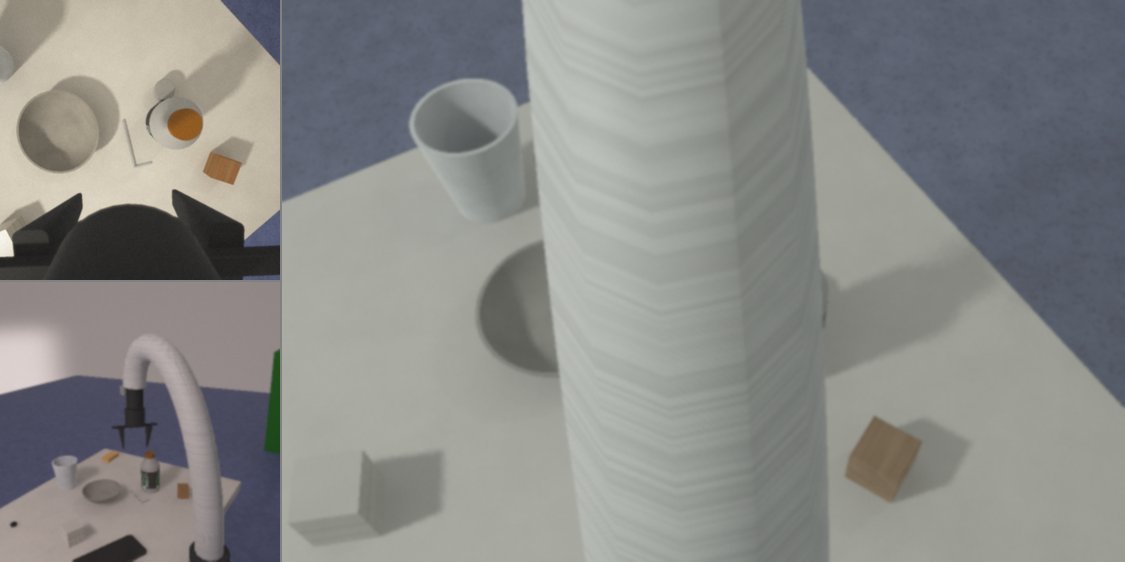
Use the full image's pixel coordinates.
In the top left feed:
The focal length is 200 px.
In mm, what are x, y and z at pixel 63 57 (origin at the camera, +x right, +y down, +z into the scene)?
(-116, -124, 290)

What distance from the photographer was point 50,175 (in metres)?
0.31

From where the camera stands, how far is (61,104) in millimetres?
287

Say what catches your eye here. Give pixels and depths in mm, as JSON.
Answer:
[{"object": "bottle", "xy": [177, 123], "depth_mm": 185}, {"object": "hex key", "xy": [130, 149], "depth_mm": 307}, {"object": "block", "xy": [222, 168], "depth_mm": 285}, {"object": "cylinder", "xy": [163, 90], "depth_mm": 282}, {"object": "bowl", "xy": [57, 132], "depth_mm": 298}]

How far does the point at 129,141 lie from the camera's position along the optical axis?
30.9 cm

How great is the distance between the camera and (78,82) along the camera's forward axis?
0.29 m

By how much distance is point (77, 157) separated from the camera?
293mm

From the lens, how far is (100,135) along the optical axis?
0.31m

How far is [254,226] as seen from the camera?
333mm

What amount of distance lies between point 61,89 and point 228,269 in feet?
0.97

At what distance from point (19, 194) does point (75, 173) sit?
0.329ft

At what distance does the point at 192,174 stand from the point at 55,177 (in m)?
0.22

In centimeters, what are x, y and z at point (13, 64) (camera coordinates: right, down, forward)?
(-19.3, -11.5, 28.7)

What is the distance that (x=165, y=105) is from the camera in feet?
0.69
